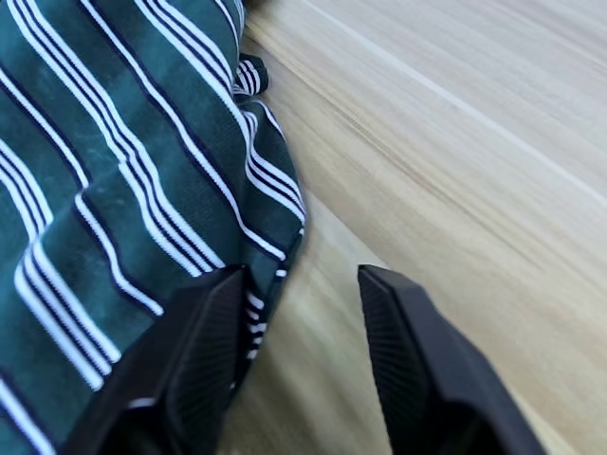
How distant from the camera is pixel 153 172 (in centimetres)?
10.1

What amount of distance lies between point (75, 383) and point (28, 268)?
3.9 cm

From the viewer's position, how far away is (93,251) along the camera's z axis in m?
0.092

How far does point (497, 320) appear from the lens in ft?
0.349

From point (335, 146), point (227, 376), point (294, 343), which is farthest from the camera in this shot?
point (335, 146)

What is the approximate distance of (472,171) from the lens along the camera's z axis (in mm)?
134

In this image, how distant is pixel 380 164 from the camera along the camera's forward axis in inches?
5.32

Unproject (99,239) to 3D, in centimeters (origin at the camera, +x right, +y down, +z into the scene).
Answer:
(-6.6, -0.2, 9.3)

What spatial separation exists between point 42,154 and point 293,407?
143mm

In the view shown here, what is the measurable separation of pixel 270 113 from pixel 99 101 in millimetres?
73

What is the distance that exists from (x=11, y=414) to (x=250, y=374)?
0.068 m

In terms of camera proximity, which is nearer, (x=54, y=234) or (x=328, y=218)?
(x=54, y=234)

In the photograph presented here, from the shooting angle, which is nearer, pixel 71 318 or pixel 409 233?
pixel 71 318

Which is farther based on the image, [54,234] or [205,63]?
[205,63]

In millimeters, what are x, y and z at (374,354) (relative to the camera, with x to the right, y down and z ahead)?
(21, 32, 85)

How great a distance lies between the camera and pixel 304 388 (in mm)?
97

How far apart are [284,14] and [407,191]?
0.144 m

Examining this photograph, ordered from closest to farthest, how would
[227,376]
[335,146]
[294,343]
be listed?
[227,376] → [294,343] → [335,146]

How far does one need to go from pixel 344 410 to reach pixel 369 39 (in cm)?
19.5

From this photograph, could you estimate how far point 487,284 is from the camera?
0.367 ft

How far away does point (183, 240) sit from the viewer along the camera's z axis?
0.096m

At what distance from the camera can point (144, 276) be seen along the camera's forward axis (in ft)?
0.299

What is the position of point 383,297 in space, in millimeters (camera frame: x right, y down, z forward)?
(21, 14, 76)
